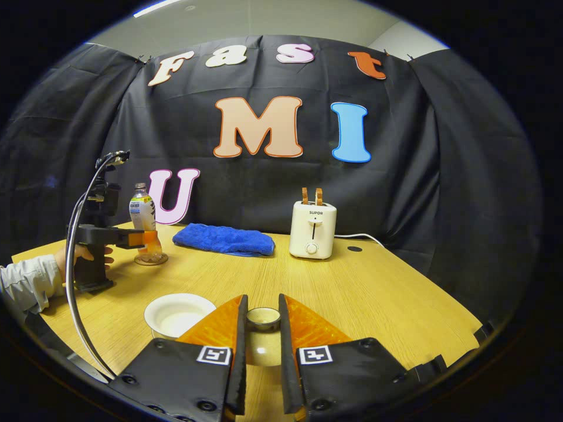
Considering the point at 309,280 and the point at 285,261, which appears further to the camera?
the point at 285,261

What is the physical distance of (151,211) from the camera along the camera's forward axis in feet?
1.286

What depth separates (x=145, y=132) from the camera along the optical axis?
0.757m

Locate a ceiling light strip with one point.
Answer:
(155,7)

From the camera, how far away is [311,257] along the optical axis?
560 millimetres

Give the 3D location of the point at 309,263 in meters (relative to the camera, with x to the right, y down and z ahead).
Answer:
(0.087, 0.176, 0.533)

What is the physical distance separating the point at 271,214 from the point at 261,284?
51.7cm

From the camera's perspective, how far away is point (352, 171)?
2.630ft

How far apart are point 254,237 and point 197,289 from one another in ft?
1.033

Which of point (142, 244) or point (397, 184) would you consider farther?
point (397, 184)

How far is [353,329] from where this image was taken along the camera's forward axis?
0.233 m

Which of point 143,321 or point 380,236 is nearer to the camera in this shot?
point 143,321

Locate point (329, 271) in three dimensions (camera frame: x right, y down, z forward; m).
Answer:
(0.135, 0.186, 0.484)

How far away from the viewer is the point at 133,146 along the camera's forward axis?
769 millimetres

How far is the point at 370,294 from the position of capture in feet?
1.147

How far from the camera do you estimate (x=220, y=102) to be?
71.5 cm

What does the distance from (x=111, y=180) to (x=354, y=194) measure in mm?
1402

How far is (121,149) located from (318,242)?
1203 mm
